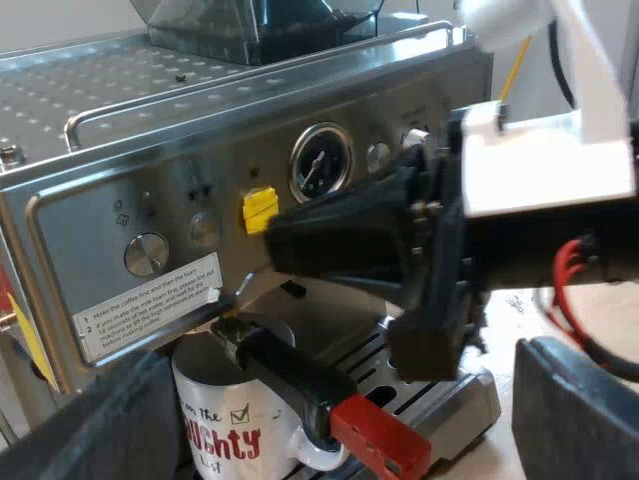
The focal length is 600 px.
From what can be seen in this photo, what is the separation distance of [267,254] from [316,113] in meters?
0.077

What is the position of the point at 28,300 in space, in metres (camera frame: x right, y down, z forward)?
(-0.116, 0.018, 0.237)

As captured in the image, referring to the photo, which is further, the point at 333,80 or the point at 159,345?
the point at 333,80

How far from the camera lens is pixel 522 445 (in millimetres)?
115

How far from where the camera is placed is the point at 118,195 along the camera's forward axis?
0.245 m

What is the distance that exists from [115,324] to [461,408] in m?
0.307

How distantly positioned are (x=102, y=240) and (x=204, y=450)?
20.5cm

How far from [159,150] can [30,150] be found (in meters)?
0.048

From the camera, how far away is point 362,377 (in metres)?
0.510

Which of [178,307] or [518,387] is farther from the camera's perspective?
[178,307]

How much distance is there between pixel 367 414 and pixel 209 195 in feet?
0.406

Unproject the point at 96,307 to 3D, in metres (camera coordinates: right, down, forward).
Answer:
(-0.096, 0.022, 0.254)

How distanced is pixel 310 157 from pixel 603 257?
15.3 centimetres

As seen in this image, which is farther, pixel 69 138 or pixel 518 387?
pixel 69 138

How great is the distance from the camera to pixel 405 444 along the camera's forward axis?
26.3 cm

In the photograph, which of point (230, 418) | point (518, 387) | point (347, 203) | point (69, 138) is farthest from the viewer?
point (230, 418)

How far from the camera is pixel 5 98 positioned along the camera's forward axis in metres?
0.312

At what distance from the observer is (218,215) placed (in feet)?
0.931

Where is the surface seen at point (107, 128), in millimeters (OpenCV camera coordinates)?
(-90, -51, 248)

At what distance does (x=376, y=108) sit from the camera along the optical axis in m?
0.343

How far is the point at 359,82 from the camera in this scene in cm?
32.4

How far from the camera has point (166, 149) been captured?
0.836 feet

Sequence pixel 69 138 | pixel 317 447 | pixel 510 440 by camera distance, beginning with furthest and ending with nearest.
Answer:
pixel 510 440, pixel 317 447, pixel 69 138
